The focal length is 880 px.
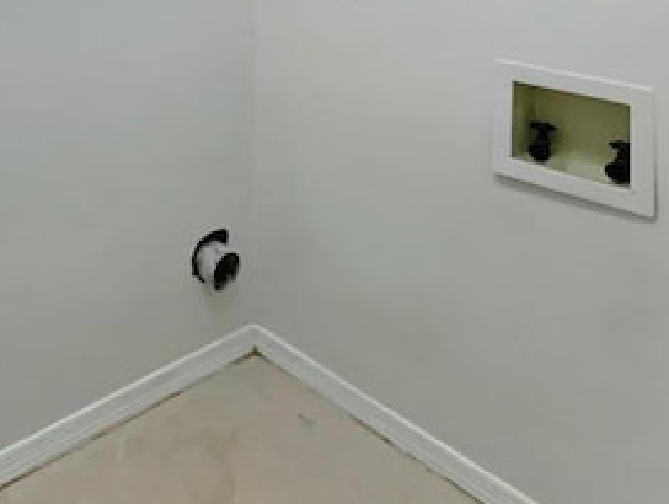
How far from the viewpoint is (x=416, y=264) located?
2.18 metres

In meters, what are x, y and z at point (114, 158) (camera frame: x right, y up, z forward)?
(-0.53, 0.22, 2.06)

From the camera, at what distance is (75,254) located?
80.5 inches

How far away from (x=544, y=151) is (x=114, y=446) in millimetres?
1241

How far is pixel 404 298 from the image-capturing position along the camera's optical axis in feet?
7.33

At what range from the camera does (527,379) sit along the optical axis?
2059 millimetres

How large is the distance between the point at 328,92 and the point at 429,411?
811mm

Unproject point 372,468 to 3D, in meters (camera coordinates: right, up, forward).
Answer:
(0.08, -0.51, 2.27)

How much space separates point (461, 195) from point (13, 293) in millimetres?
1032

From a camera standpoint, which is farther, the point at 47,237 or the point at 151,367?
the point at 151,367

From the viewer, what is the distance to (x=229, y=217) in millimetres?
2447

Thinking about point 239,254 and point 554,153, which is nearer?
point 554,153

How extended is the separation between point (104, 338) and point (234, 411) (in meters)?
0.42

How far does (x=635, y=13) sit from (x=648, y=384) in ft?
2.31

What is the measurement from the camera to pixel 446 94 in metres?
2.00

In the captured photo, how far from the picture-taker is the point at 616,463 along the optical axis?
1960mm

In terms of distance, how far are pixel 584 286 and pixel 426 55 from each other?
581mm

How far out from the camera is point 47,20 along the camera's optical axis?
1.80 m

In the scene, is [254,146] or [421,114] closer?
[421,114]

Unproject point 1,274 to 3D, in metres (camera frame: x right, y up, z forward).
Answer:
(-0.74, -0.06, 1.89)

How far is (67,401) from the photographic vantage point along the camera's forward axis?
2152 millimetres
